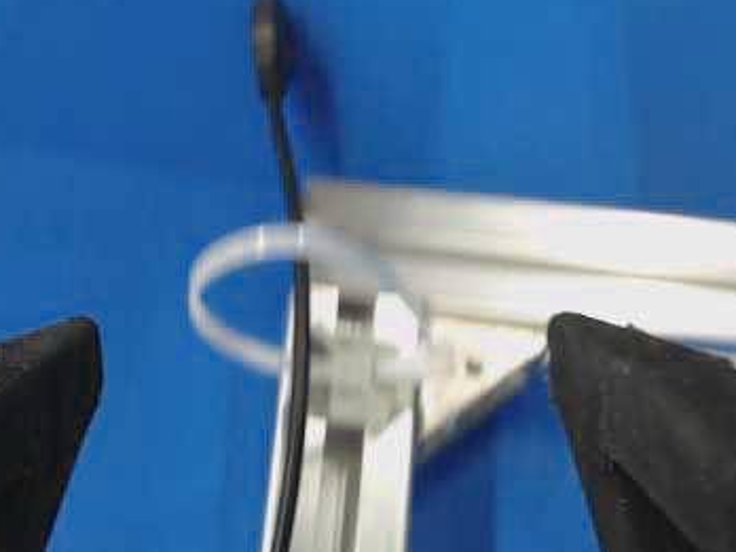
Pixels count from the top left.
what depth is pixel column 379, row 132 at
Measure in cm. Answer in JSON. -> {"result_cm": 35.5}
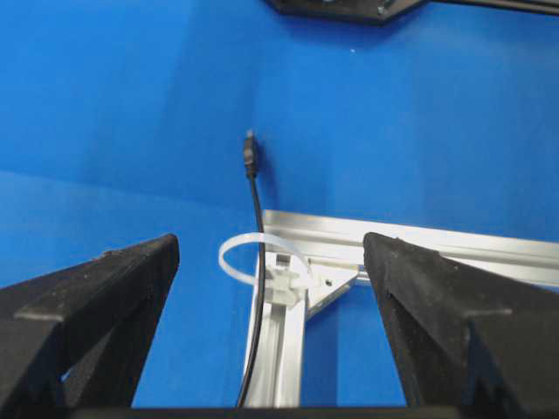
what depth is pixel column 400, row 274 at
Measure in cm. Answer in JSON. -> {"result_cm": 12.4}
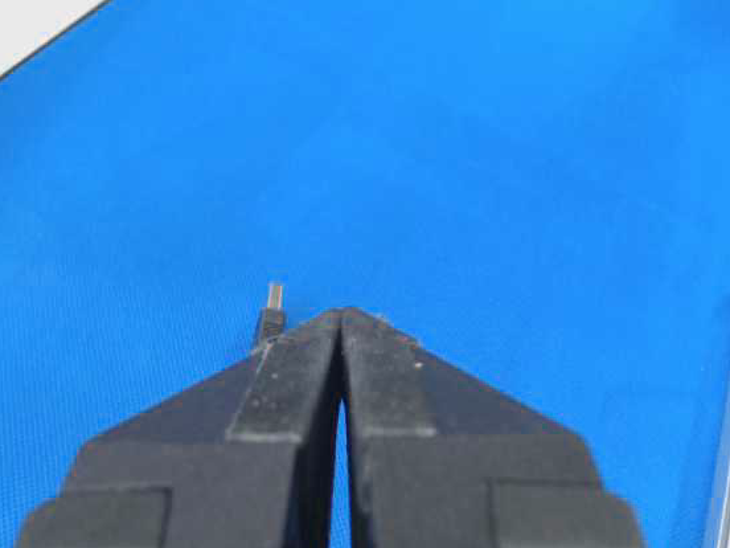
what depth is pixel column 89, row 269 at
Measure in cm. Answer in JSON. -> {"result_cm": 27.6}
